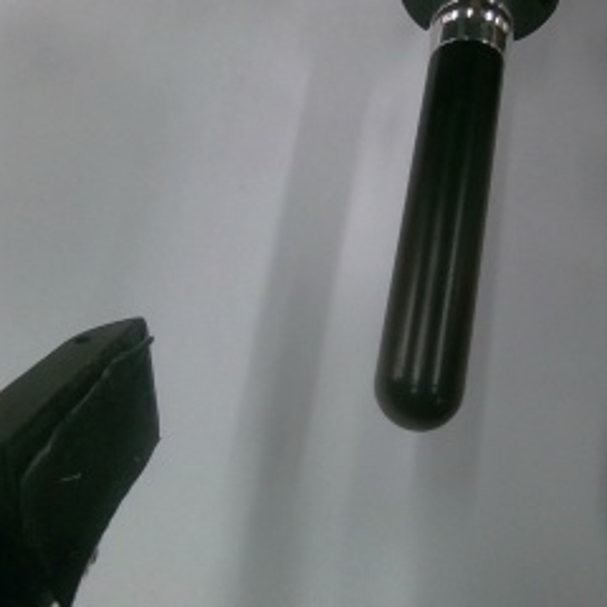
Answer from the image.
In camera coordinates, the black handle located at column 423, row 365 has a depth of 99 mm.
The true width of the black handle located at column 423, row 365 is 16 mm.
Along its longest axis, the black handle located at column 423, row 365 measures 81 mm.
